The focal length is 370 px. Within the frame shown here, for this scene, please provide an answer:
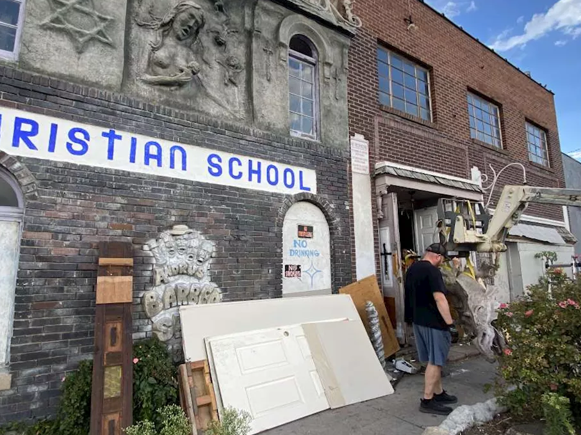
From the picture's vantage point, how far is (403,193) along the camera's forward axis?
7906 millimetres

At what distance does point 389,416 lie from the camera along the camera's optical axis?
3.95 metres

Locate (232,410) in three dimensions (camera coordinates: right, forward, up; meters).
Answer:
(-0.45, 2.87, -1.52)

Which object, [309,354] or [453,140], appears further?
[453,140]

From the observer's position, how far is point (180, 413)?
112 inches

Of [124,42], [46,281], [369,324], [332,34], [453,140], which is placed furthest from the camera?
[453,140]

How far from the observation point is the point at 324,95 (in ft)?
21.8

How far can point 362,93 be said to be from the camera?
7.23m

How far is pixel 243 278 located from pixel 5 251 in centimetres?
272

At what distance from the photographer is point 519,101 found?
11.5 m

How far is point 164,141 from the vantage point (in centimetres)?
484

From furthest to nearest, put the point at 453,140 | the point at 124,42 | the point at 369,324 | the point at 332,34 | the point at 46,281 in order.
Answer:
the point at 453,140 > the point at 332,34 > the point at 369,324 > the point at 124,42 > the point at 46,281

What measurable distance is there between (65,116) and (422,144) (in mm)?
6640

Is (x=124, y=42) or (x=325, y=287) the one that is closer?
(x=124, y=42)

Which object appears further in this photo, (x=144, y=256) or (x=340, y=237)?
(x=340, y=237)

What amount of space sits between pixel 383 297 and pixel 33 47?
6.34 metres

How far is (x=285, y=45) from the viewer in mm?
6122

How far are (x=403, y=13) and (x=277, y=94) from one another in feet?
15.0

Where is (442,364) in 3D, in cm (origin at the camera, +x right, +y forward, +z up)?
(169, 404, -163)

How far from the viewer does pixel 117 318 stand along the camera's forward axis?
3.84 m

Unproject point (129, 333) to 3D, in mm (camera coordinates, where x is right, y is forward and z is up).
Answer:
(-1677, 3813, -1211)

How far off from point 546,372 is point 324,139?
4.67 m

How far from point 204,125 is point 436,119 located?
578 centimetres
